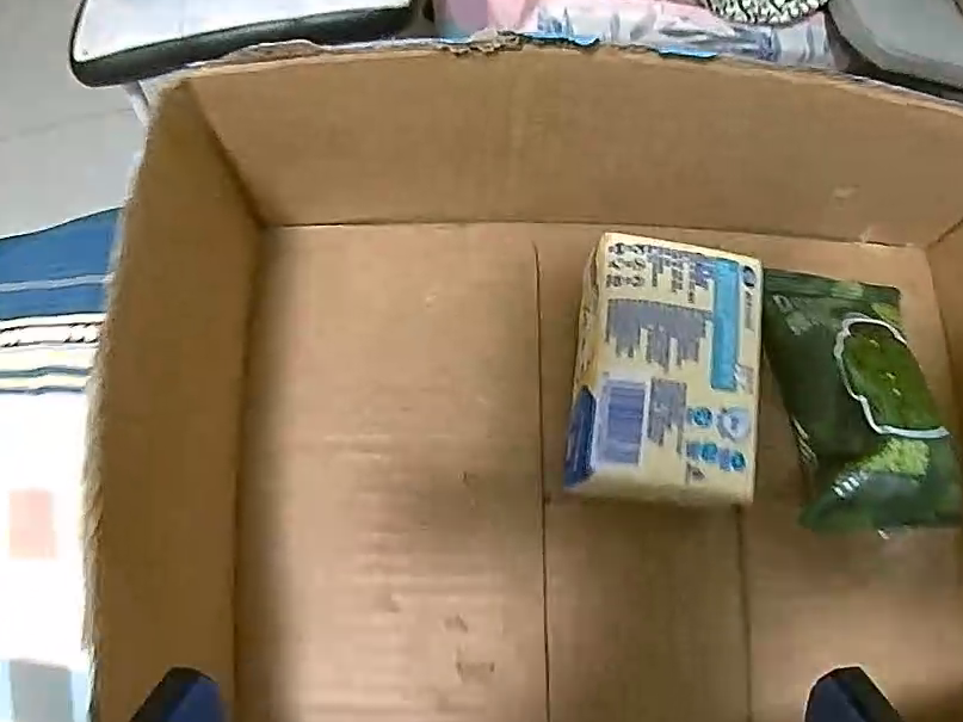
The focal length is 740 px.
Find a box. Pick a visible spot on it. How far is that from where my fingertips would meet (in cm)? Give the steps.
Where the fingertips would meet: pixel (507, 649), depth ≈ 13.1 cm
Box: pixel (661, 423), depth ≈ 23.6 cm
Forward = object depth − fingertip depth = 23.6 − 13.1 = 10.5 cm
Right of the fingertips ≈ 5.0 cm
Down from the fingertips ≈ -4.6 cm
Total distance = √(forward² + right² + down²) = √(10.5² + 5.0² + (-4.6)²) = 12.5 cm
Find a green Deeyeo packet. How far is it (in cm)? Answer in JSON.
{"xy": [874, 444], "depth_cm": 22.8}
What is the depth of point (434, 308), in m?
0.279
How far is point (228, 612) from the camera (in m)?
0.244
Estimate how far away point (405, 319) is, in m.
0.278
